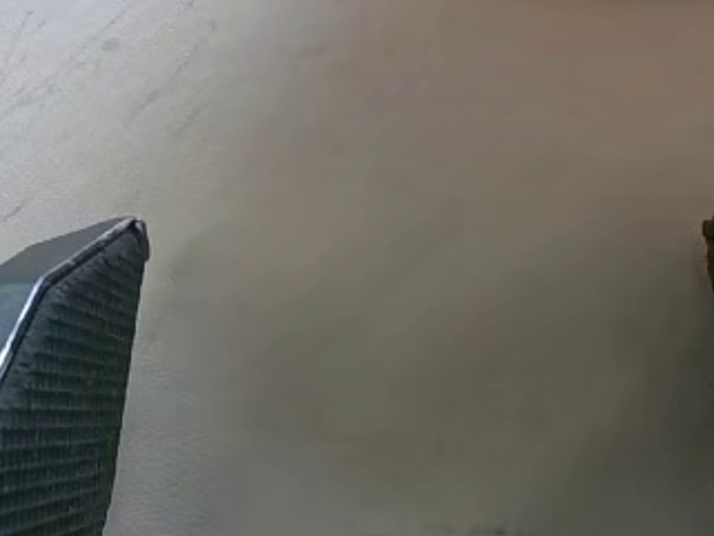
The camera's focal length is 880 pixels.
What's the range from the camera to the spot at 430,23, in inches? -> 5.1 inches
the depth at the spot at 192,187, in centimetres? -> 12.0 centimetres
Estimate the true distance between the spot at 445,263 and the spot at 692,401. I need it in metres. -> 0.031 metres
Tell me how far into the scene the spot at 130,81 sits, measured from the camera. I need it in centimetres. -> 13.5 centimetres
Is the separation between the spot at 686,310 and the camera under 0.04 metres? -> no
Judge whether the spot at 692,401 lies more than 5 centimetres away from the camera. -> yes
